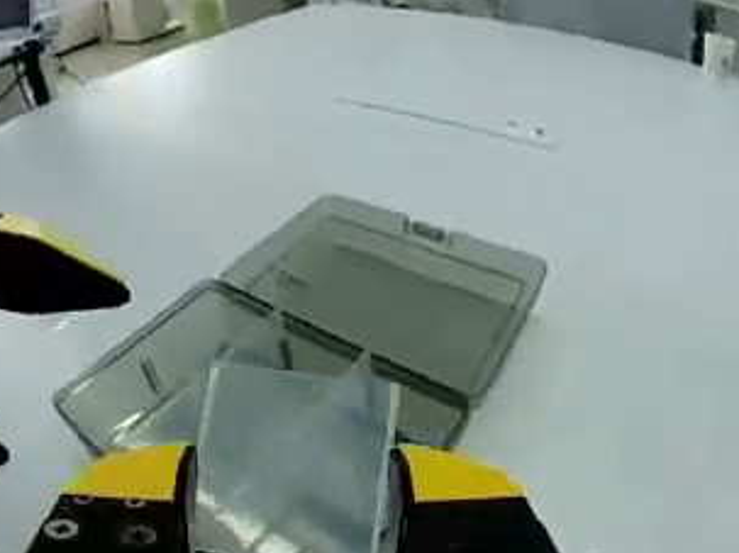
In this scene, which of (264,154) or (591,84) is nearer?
(264,154)

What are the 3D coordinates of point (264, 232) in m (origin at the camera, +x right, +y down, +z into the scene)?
(-0.083, -0.035, 0.406)

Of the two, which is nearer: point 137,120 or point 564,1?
point 137,120

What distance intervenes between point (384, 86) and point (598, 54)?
1.621ft

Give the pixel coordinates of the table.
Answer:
[723, 310]

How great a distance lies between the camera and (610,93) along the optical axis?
26.77 inches

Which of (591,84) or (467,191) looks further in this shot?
(591,84)

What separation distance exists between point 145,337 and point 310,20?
1.04m

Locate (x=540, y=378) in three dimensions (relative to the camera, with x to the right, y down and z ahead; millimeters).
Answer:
(101, 61, 289)

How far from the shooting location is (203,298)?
0.923ft

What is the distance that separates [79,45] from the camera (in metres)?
4.10

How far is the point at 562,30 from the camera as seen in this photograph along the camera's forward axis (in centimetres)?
107.0

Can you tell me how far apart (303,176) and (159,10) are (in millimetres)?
4730

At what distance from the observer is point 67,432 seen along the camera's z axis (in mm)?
247

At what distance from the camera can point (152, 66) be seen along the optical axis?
83.2 centimetres

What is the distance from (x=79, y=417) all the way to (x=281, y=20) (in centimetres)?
110.5

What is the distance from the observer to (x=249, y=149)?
528 mm

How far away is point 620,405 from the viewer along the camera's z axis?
26.9 centimetres

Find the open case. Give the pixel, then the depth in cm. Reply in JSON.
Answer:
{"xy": [393, 286], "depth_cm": 31.0}
